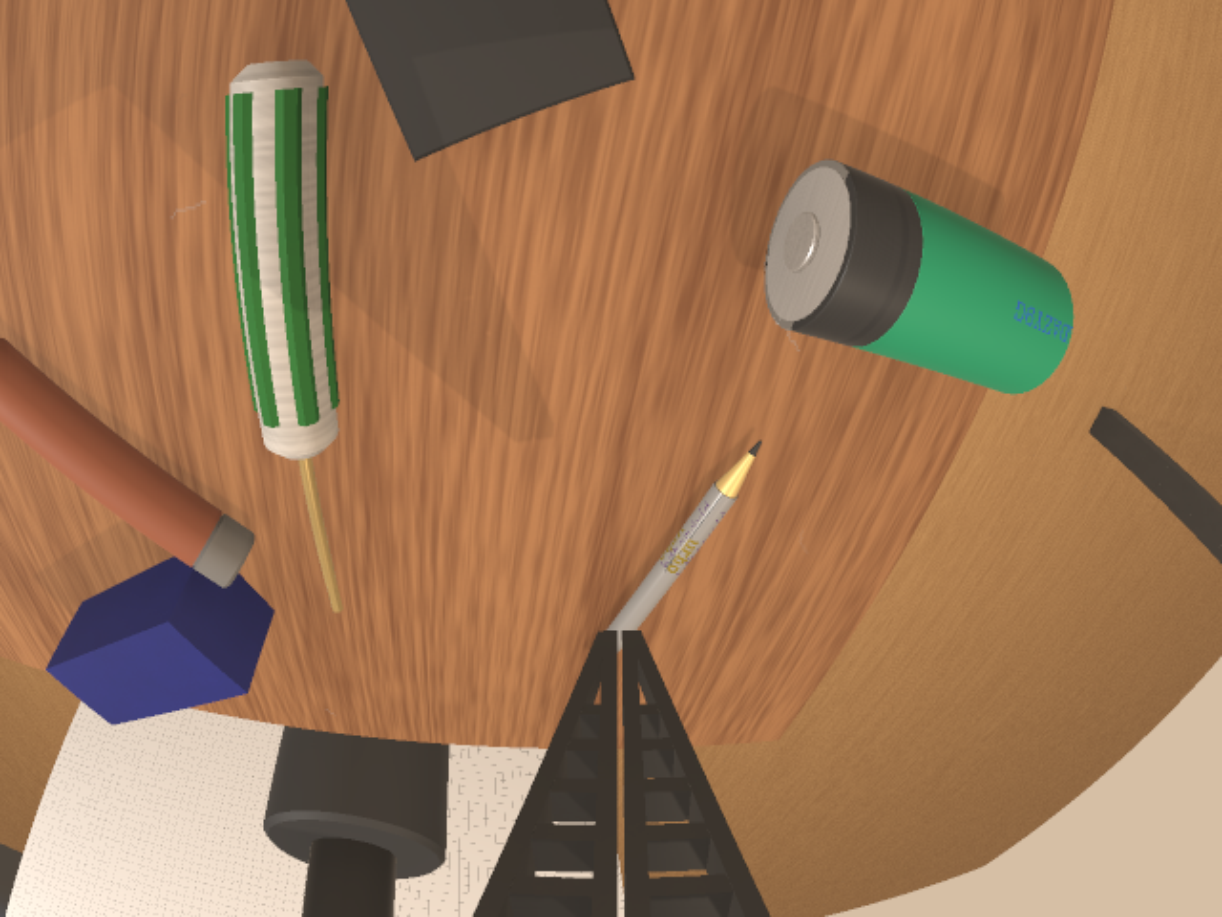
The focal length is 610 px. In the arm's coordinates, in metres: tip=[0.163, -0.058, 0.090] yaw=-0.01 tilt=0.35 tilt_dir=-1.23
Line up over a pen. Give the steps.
Pen: at (684, 547)
Going straight down, the gripper lands at: (596, 498)
Offset right in the image ≈ 0.022 m
Offset up in the image ≈ -0.013 m
Image right, in the arm's axes = (cos(yaw), sin(yaw)) = (cos(-0.01), sin(-0.01)) = (1.000, -0.010)
Image up, in the arm's axes = (-sin(yaw), cos(yaw)) = (0.010, 1.000)
Move = offset right × image right + offset up × image up = 0.022 × (1.000, -0.010) + (-0.013) × (0.010, 1.000) = (0.022, -0.013) m
Target = tip + move = (0.163, -0.058) + (0.022, -0.013) = (0.185, -0.071) m
Length of the move = √(0.022² + (-0.013)²) = 0.026 m
Lined up before the move (within 0.02 m)? 0.026 ≥ 0.02, so no
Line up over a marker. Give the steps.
Marker: at (119, 472)
Going straight down, the gripper lands at: (596, 498)
Offset right in the image ≈ -0.116 m
Offset up in the image ≈ 0.028 m
Image right, in the arm's axes = (cos(yaw), sin(yaw)) = (cos(-0.01), sin(-0.01)) = (1.000, -0.010)
Image up, in the arm's axes = (-sin(yaw), cos(yaw)) = (0.010, 1.000)
Move = offset right × image right + offset up × image up = -0.116 × (1.000, -0.010) + 0.028 × (0.010, 1.000) = (-0.116, 0.029) m
Target = tip + move = (0.163, -0.058) + (-0.116, 0.029) = (0.047, -0.029) m
Length of the move = √((-0.116)² + 0.029²) = 0.120 m
Lined up before the move (within 0.02 m)? 0.120 ≥ 0.02, so no
